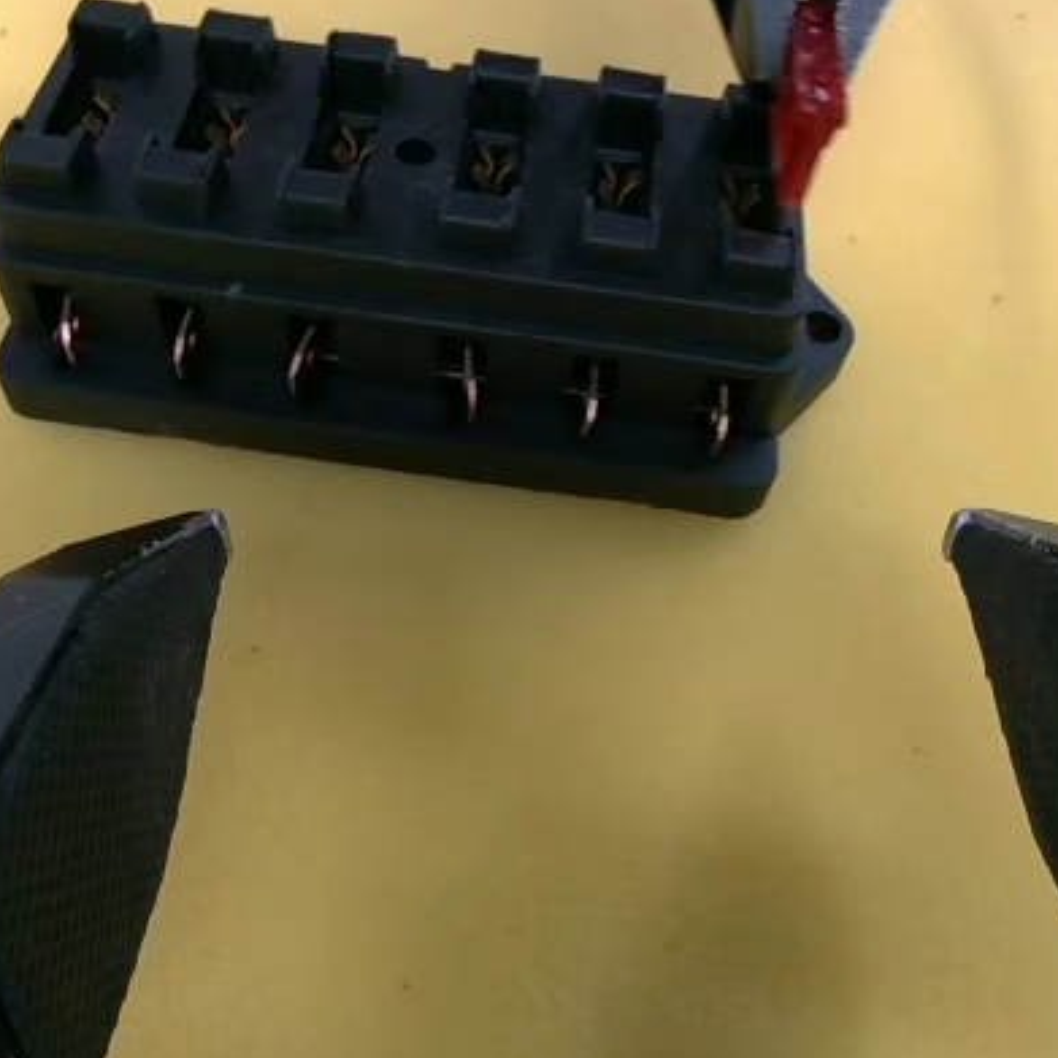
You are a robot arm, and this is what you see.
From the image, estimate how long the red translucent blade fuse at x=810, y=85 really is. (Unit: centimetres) About 1.8 cm
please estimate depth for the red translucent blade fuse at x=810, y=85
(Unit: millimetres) About 106 mm
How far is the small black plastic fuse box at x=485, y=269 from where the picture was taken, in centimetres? About 11.8 cm
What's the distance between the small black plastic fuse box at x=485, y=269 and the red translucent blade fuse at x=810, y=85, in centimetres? About 3.8 cm
